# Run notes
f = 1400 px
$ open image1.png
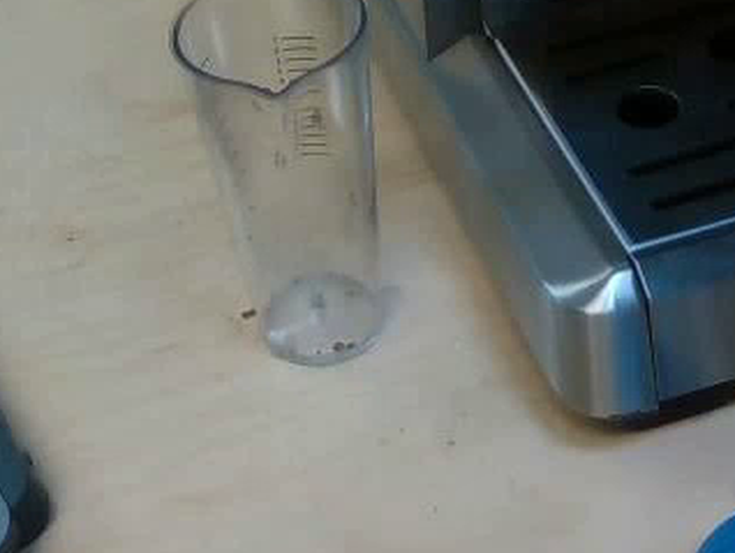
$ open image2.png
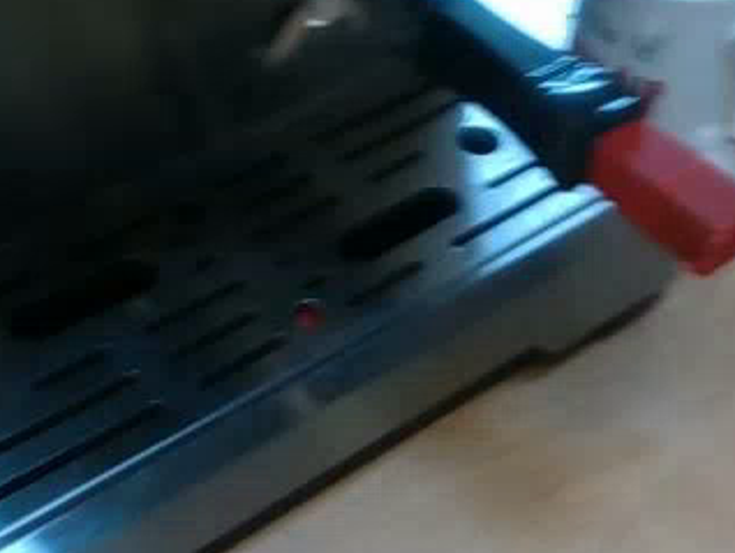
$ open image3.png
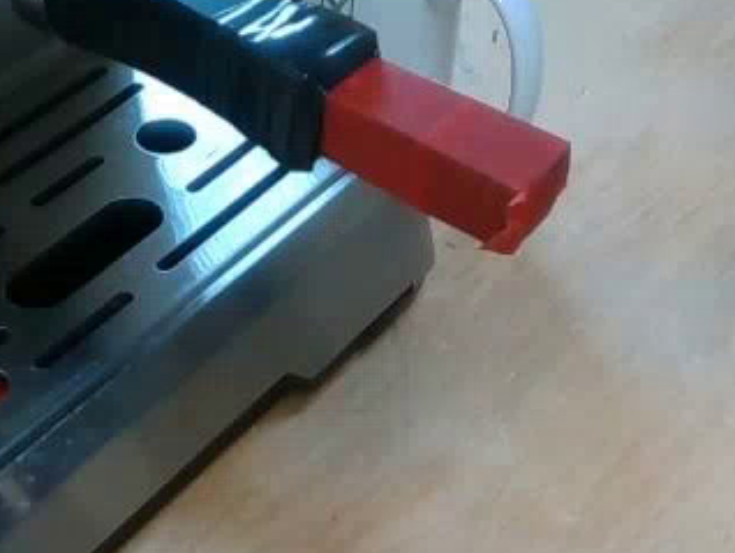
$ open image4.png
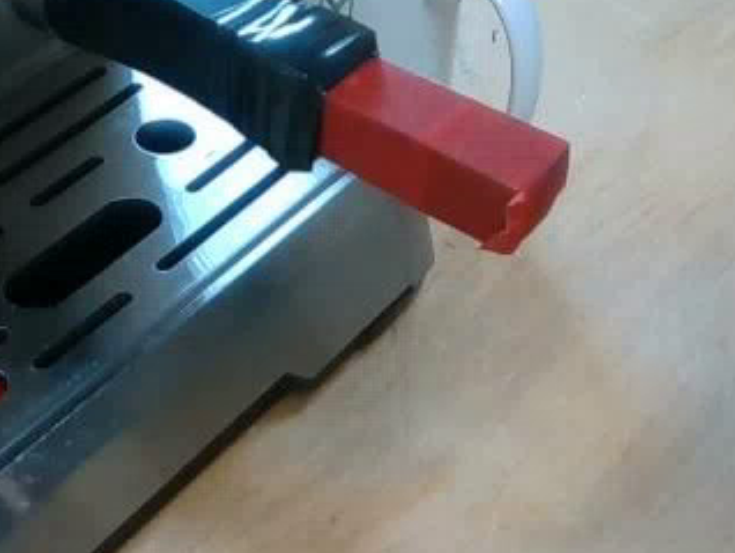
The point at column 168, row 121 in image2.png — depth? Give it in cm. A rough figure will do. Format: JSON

{"result_cm": 51}

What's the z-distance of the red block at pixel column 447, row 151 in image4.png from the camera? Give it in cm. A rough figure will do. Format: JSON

{"result_cm": 27}

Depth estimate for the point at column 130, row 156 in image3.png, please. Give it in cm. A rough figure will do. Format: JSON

{"result_cm": 43}

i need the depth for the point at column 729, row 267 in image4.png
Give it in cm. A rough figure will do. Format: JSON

{"result_cm": 50}

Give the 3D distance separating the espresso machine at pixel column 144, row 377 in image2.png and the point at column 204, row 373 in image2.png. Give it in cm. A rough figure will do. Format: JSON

{"result_cm": 2}

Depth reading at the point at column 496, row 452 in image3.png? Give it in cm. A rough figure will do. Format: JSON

{"result_cm": 42}

